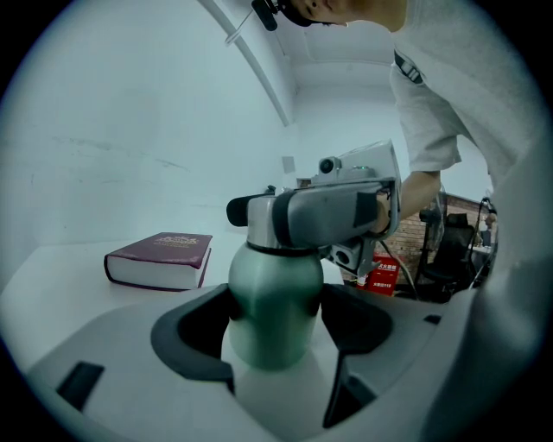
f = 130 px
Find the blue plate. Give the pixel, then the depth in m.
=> The camera can't see the blue plate from here.
Please determine whether the spot at (276, 121) is closer to the camera than the spot at (234, 157). Reply YES or NO.
=> NO
Locate the travel cup with one point.
=> (270, 293)
